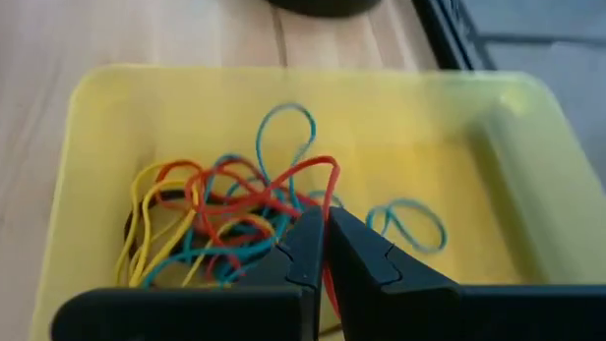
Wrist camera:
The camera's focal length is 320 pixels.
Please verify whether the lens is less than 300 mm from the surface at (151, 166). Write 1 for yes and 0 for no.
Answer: 1
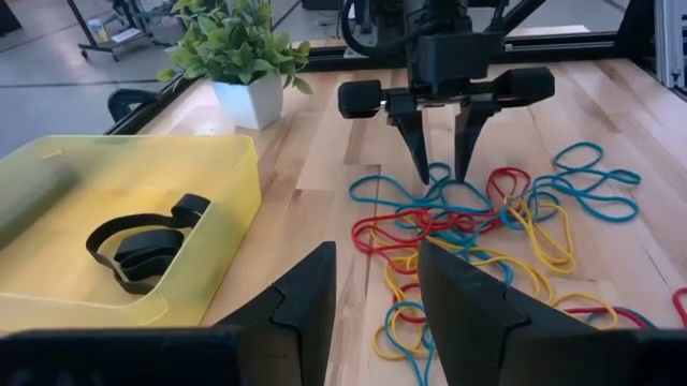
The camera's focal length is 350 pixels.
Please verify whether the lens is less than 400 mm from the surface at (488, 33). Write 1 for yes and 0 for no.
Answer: 1
